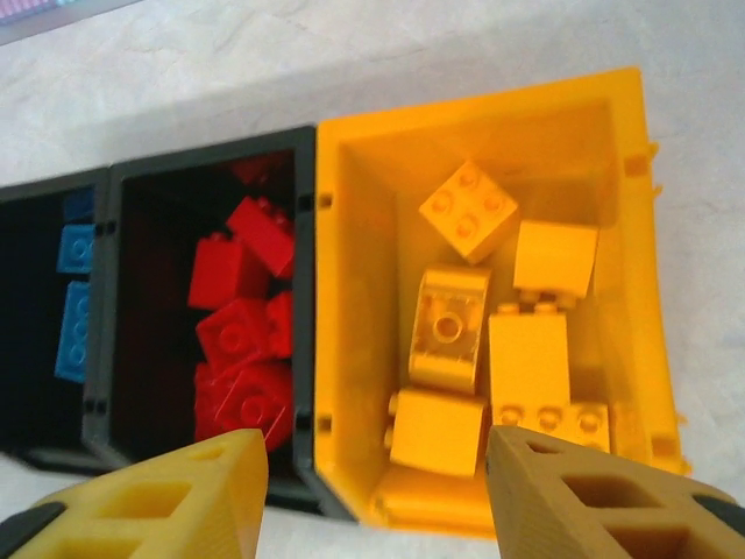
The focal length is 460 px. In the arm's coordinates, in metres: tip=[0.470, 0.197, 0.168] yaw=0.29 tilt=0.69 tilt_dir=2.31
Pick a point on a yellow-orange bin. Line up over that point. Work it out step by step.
Yellow-orange bin: at (361, 175)
Going straight down, the gripper lands at: (464, 398)
Gap right in the image ~ -0.039 m
Gap up in the image ~ 0.099 m
Image right, in the arm's axes = (cos(yaw), sin(yaw)) = (cos(0.29), sin(0.29)) = (0.958, 0.286)
Image up, in the arm's axes = (-sin(yaw), cos(yaw)) = (-0.286, 0.958)
Move = gap right * image right + gap up * image up = -0.039 * (0.958, 0.286) + 0.099 * (-0.286, 0.958) = (-0.066, 0.084) m
Goal = tip + move = (0.470, 0.197) + (-0.066, 0.084) = (0.404, 0.281) m
Length of the move = sqrt((-0.066)**2 + 0.084**2) = 0.107 m
Lined up already (within 0.02 m)? 0.107 >= 0.02, so no
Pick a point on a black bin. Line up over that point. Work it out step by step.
Black bin: at (52, 291)
Going straight down, the gripper lands at: (464, 398)
Gap right in the image ~ -0.287 m
Gap up in the image ~ 0.064 m
Image right, in the arm's axes = (cos(yaw), sin(yaw)) = (cos(0.29), sin(0.29)) = (0.958, 0.286)
Image up, in the arm's axes = (-sin(yaw), cos(yaw)) = (-0.286, 0.958)
Move = gap right * image right + gap up * image up = -0.287 * (0.958, 0.286) + 0.064 * (-0.286, 0.958) = (-0.293, -0.021) m
Goal = tip + move = (0.470, 0.197) + (-0.293, -0.021) = (0.177, 0.176) m
Length of the move = sqrt((-0.293)**2 + (-0.021)**2) = 0.294 m
Lined up already (within 0.02 m)? 0.294 >= 0.02, so no
